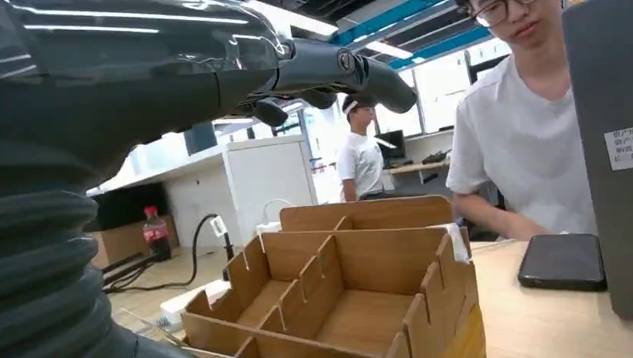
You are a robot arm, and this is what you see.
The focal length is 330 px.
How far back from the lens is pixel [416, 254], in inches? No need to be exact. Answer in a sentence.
Seen from the camera, pixel [416, 254] lies at a depth of 9 inches.
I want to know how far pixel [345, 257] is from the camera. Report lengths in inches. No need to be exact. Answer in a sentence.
The camera sees pixel [345, 257] at a depth of 11 inches.
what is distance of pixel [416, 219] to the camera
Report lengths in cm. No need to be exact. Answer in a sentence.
The estimated depth of pixel [416, 219] from the camera is 26 centimeters.
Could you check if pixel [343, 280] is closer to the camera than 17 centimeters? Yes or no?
no
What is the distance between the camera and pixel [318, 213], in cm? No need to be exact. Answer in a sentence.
In this image, the depth of pixel [318, 213] is roughly 32 centimeters.
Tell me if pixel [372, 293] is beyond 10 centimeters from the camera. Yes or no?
yes
